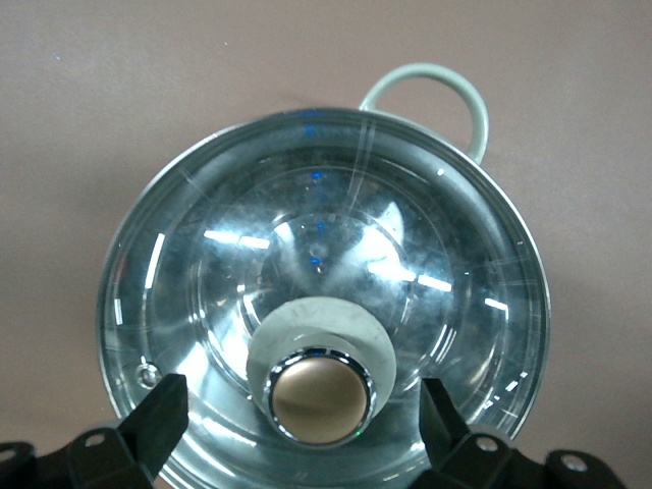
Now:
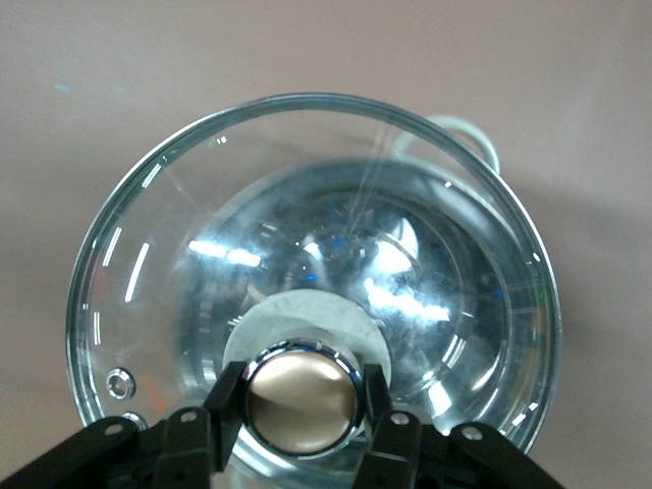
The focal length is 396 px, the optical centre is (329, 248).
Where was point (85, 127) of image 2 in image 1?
[18, 104]
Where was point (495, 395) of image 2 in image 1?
[490, 396]
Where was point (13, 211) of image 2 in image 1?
out of view
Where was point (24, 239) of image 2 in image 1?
out of view
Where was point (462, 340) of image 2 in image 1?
[447, 328]
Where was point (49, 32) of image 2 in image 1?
out of view
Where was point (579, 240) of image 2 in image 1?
[581, 215]
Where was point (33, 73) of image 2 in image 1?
out of view
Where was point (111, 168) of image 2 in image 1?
[52, 150]
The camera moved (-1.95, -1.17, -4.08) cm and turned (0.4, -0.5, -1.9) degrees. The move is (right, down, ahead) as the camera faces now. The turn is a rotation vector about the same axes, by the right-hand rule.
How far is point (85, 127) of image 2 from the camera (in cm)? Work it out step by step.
Same point in image 1: (18, 104)
Lens distortion: small
With the camera's turn undone = (18, 104) rotated by (-0.4, 0.5, 1.9) degrees = (29, 98)
Disparity in x = 29 − 85 = -56 px
Pixels from centre = 29 − 329 = -300 px
Depth = (focal length × move right − pixels from centre × move ahead) / disparity = (396 × (-1.95) − (-300) × (-4.08)) / (-56) = (-772.2 − 1224) / (-56) = -1996.2 / (-56) = 35.6 cm
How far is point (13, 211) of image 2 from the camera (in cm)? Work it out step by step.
Same point in image 1: out of view, so can't triangulate
Estimated depth ≈ 37.3 cm
